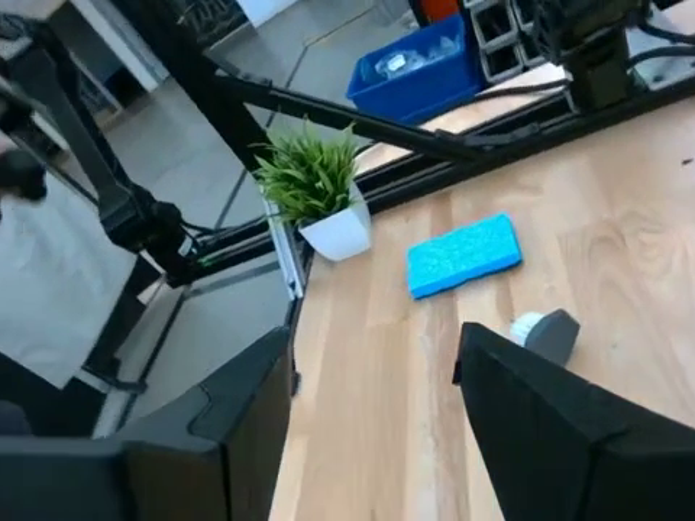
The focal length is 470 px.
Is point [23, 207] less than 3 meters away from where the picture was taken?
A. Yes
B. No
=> A
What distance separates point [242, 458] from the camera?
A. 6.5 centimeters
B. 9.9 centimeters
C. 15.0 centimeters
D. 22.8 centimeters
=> A
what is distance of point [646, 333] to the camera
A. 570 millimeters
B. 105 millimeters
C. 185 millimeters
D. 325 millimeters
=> D
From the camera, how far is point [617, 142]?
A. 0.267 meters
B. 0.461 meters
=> B
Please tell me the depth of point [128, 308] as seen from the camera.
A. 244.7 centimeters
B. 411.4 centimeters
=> A
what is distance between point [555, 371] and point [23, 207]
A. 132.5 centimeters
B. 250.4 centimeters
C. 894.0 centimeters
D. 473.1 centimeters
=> B
